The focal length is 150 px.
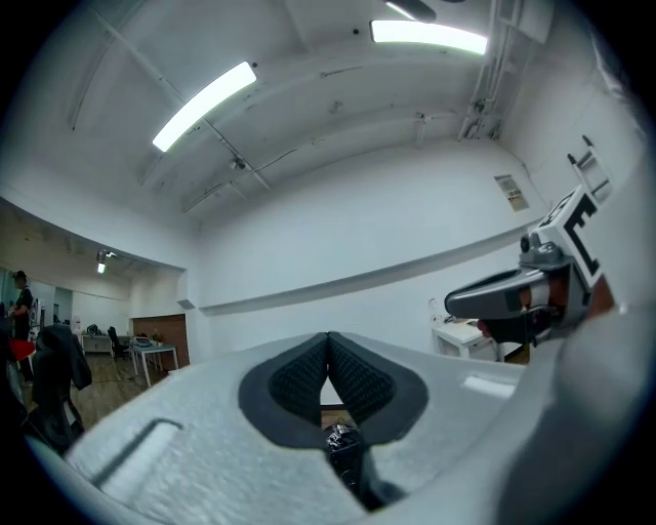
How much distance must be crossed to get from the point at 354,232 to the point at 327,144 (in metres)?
1.257

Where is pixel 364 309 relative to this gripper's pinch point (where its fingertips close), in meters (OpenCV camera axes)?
(0.386, 0.485, 1.500)

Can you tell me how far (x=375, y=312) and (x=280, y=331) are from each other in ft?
3.879

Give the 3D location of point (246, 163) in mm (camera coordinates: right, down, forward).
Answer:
(-1032, -1220, 1647)

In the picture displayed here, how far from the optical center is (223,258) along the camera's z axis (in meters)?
2.148

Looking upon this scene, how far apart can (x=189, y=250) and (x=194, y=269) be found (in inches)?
13.89

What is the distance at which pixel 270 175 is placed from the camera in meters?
2.059

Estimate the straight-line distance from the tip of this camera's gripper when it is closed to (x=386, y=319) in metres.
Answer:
1.645

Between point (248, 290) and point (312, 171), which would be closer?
point (248, 290)

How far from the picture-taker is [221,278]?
2.074 m

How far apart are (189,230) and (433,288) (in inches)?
153.80

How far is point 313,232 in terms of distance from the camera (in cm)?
183.2

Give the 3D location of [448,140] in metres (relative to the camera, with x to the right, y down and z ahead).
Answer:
(1.831, -1.809, 1.647)

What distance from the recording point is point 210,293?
2.079 metres

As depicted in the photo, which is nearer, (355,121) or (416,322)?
(416,322)

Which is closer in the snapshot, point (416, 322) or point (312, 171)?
point (416, 322)

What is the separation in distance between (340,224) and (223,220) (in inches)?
81.53

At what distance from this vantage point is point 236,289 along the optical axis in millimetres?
1949

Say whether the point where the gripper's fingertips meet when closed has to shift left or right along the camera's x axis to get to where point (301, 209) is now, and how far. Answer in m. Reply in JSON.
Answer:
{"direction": "left", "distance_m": 0.351}

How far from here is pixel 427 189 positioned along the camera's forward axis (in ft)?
5.215

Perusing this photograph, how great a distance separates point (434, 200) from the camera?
1.541 meters

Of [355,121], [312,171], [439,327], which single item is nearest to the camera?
[439,327]

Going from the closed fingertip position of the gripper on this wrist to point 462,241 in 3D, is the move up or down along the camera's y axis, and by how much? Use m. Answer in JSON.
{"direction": "up", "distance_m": 0.249}

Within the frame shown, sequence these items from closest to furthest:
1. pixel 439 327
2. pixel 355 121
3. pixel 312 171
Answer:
pixel 439 327 < pixel 355 121 < pixel 312 171

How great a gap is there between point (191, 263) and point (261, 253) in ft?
5.167

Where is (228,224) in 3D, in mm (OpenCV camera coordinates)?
(-1680, -599, 2311)

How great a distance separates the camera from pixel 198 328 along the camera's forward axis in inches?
79.34
